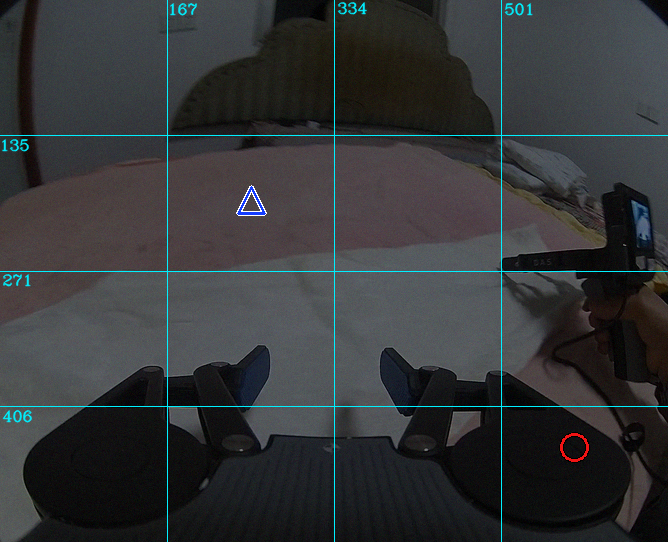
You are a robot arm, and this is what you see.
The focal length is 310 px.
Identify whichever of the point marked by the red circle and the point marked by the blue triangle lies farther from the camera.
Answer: the point marked by the blue triangle
